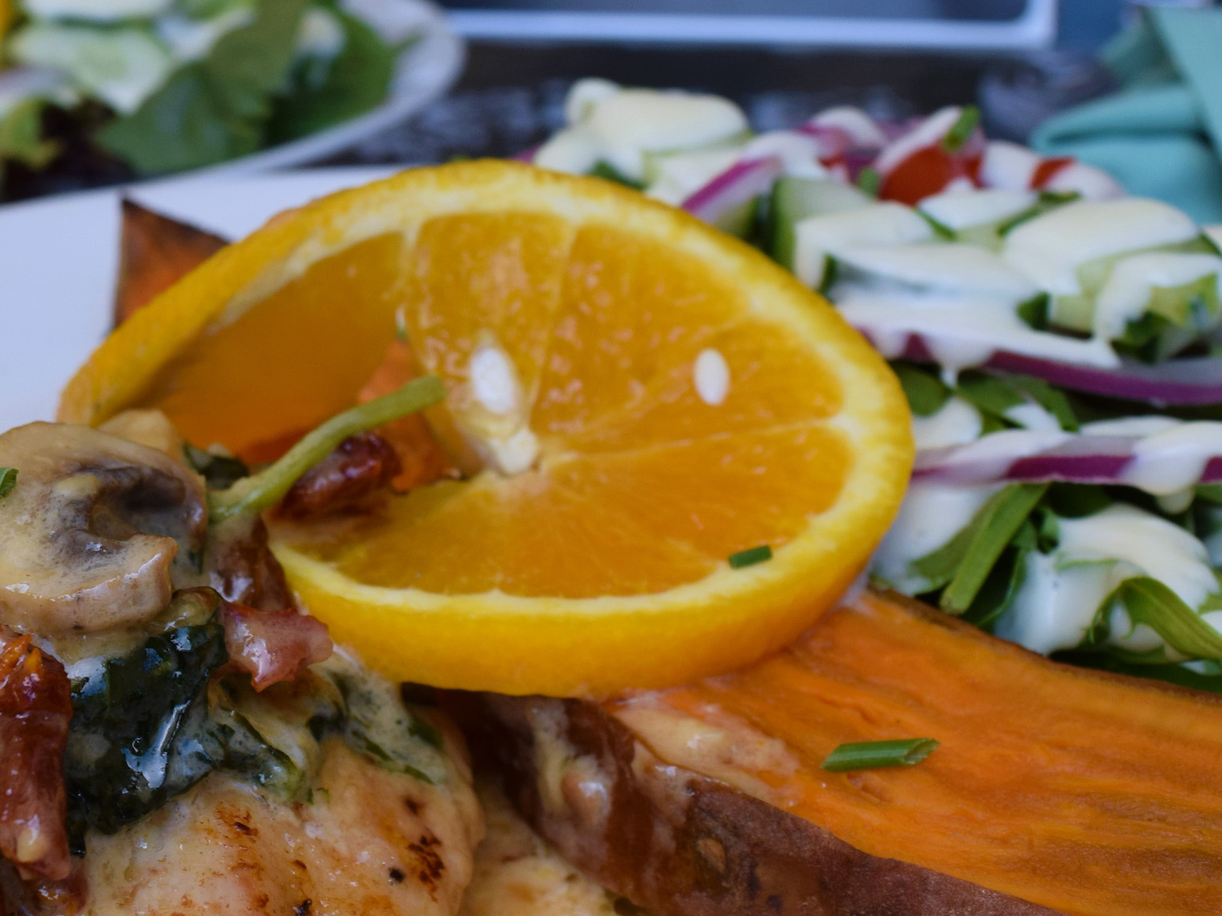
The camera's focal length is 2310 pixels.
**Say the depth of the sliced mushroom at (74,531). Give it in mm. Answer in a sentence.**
The sliced mushroom at (74,531) sits about 209 mm away.

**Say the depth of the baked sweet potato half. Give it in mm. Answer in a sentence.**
The baked sweet potato half sits about 219 mm away.

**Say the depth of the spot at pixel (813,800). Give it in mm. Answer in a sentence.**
The spot at pixel (813,800) sits about 224 mm away.

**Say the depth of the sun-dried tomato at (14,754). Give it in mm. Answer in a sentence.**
The sun-dried tomato at (14,754) sits about 201 mm away.

